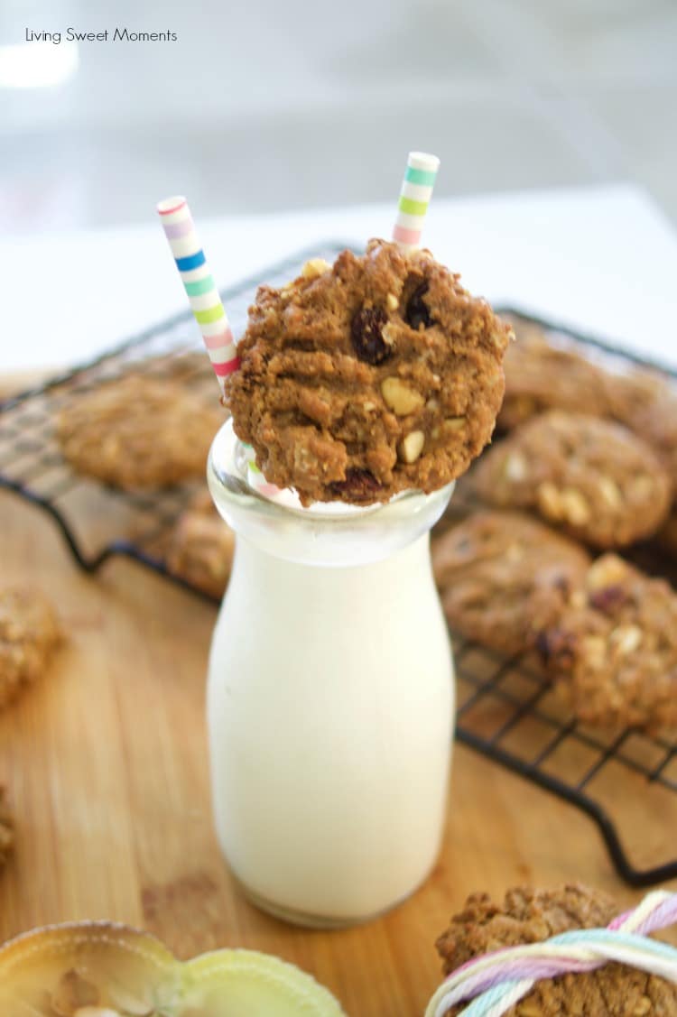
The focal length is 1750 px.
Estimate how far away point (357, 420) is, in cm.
41.3
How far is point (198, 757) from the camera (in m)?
0.61
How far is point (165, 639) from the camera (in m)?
0.66
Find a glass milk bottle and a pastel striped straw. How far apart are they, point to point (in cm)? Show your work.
Glass milk bottle: pixel (326, 699), depth ≈ 48.8 cm
Pastel striped straw: pixel (199, 286), depth ≈ 41.9 cm
Difference across the image ≈ 11.1 cm
Depth difference = 48.8 − 41.9 = 6.9 cm
Total distance = √(difference across the image² + depth difference²) = √(11.1² + 6.9²) = 13.1 cm
